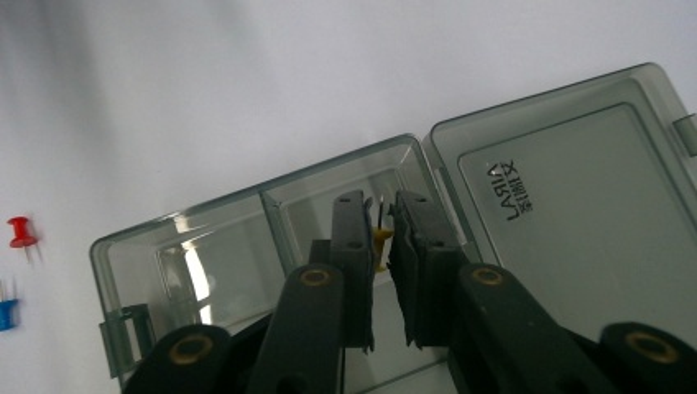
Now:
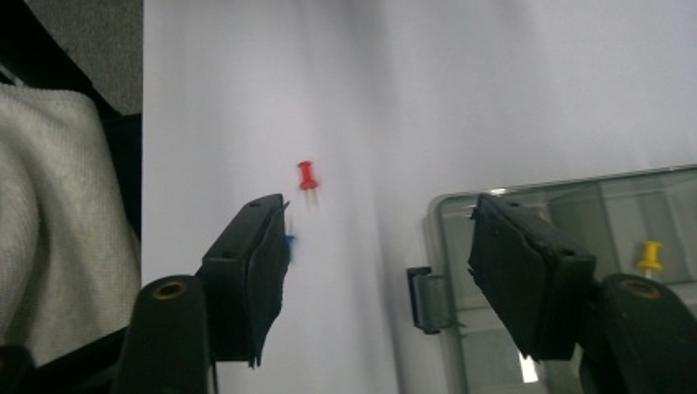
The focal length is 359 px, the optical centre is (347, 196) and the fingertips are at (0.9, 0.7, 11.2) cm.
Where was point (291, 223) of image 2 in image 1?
[14, 286]
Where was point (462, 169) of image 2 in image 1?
[186, 192]
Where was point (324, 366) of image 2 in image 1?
out of view
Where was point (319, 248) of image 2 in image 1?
[52, 304]
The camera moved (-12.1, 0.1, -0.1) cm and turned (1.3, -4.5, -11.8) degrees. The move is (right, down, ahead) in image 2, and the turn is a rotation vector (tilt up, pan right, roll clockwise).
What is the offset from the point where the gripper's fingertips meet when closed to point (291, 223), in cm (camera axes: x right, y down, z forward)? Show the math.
Match in image 1: (14, 286)
Lens distortion: small
Without the rotation = (14, 286) rotated by (-1.3, 4.5, 11.8) degrees = (51, 225)
Parallax in x = 51 - 291 = -240 px
Pixels from centre = 51 - 347 = -296 px
Depth = (focal length * move right - pixels from centre * move ahead) / parallax = (359 * (-12.1) - (-296) * (-0.1)) / (-240) = (-4343.9 - 29.6) / (-240) = -4373.5 / (-240) = 18.2 cm
Right of the camera = (x - centre x) * depth / focal length = (291 - 347) * 18.2 / 359 = -2.8 cm
Down from the camera = (y - centre y) * depth / focal length = (223 - 196) * 18.2 / 359 = 1.4 cm
Offset = (right, down, depth) - fingertips = (-2.8, 1.4, 18.2) - (0.9, 0.7, 11.2) = (-3.7, 0.7, 7.0) cm
Between the fingers? no
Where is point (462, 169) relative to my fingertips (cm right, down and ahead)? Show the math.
Match in image 1: (186, 192)
Lens distortion: small
Without the rotation = (186, 192) rotated by (-1.3, 4.5, 11.8) degrees = (222, 171)
Parallax in x = 222 - 462 = -240 px
Pixels from centre = 222 - 347 = -125 px
Depth = (focal length * move right - pixels from centre * move ahead) / parallax = (359 * (-12.1) - (-125) * (-0.1)) / (-240) = (-4343.9 - 12.5) / (-240) = -4356.4 / (-240) = 18.2 cm
Right of the camera = (x - centre x) * depth / focal length = (462 - 347) * 18.2 / 359 = 5.8 cm
Down from the camera = (y - centre y) * depth / focal length = (169 - 196) * 18.2 / 359 = -1.4 cm
Offset = (right, down, depth) - fingertips = (5.8, -1.4, 18.2) - (0.9, 0.7, 11.2) = (4.9, -2.1, 7.0) cm
Between the fingers? no
